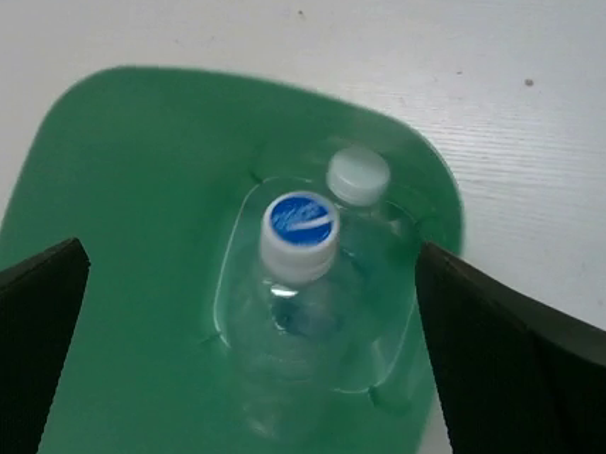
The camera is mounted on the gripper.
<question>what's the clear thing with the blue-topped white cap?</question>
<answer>It's a clear bottle.</answer>
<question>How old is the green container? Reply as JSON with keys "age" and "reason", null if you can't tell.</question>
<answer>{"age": null, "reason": "can't tell its age from a photo"}</answer>
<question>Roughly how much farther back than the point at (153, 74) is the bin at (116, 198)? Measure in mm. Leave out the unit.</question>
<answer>71</answer>
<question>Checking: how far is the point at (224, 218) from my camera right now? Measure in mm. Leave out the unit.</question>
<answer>448</answer>
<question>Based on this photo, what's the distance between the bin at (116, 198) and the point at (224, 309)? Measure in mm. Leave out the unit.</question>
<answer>179</answer>
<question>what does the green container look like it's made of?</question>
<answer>Plastic, by the look of it</answer>
